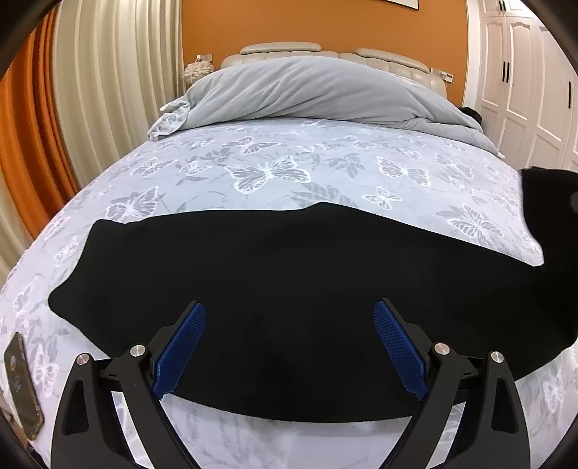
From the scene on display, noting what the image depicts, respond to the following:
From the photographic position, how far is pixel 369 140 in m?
0.59

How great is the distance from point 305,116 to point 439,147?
53.7 centimetres

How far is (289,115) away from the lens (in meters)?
0.78

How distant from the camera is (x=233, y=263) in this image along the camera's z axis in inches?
8.39

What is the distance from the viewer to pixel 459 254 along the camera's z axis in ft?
0.72

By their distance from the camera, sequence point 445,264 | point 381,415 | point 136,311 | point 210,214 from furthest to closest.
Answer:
point 210,214
point 445,264
point 136,311
point 381,415

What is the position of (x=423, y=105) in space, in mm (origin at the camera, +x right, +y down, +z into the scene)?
(600, -615, 736)

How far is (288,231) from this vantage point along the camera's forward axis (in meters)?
0.24

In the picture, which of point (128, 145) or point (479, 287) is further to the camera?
point (128, 145)

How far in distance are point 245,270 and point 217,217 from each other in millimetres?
91

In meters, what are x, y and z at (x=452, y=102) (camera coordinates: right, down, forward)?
(1.579, -1.359, 1.423)

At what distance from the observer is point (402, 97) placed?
69.3 centimetres

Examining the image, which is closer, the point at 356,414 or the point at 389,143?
the point at 356,414

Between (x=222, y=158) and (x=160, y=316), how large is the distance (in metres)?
0.40

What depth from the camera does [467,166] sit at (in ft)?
1.73

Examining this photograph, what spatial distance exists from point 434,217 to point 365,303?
22.9cm

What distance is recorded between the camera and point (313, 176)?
1.290ft

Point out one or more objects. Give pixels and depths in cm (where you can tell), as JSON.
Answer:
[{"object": "butterfly-print bed", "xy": [267, 173], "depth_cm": 40.4}, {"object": "black pants", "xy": [275, 274], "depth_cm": 20.5}, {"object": "cream headboard", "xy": [282, 49]}, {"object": "grey duvet", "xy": [318, 94], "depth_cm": 69.5}, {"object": "phone", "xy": [22, 390]}]
